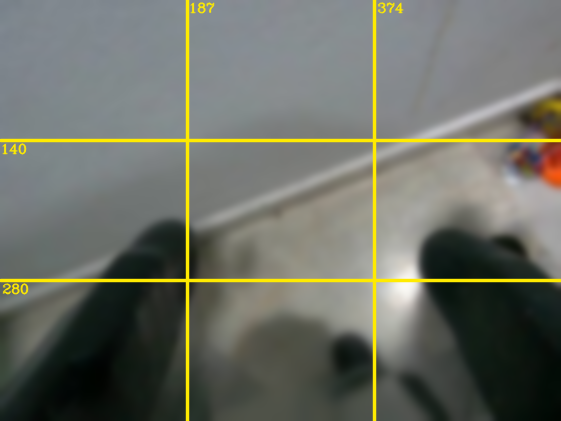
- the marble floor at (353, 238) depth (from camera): 26.0 in
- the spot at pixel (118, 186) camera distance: 14.0 in
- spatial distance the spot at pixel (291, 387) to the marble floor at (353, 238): 11.2 in
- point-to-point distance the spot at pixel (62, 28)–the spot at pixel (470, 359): 8.4 in
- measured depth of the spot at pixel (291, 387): 25.0 in
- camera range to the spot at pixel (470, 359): 3.2 in
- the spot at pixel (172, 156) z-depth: 13.3 in
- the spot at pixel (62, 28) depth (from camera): 6.9 in
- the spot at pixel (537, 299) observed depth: 2.5 in
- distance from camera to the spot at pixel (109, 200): 15.0 in
